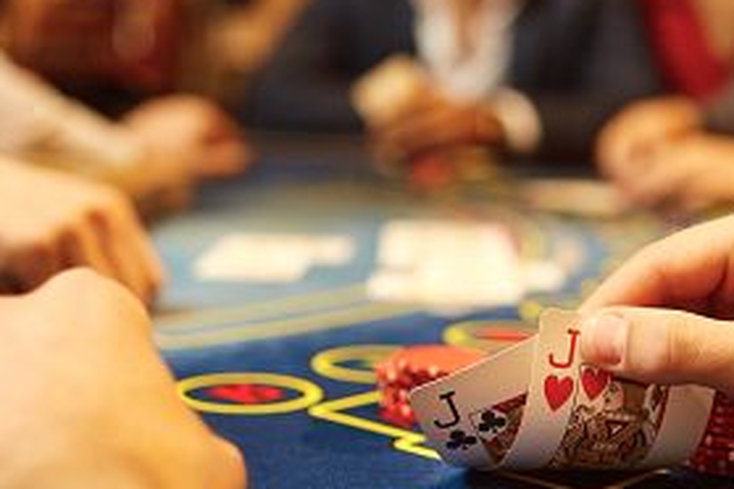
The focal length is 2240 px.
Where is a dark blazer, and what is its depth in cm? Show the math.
Position in the image: (543, 61)
Edges: (274, 51), (643, 46)
Size in pixels = √((643 - 274)² + (51 - 46)²) = 369 px
Actual size ≈ 47.4 cm
Depth = focal length × actual size / size in pixels = 2240 × 47.4 / 369 = 287.7 cm
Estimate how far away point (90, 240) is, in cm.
121.5
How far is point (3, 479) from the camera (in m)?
0.743
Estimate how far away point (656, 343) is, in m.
0.898
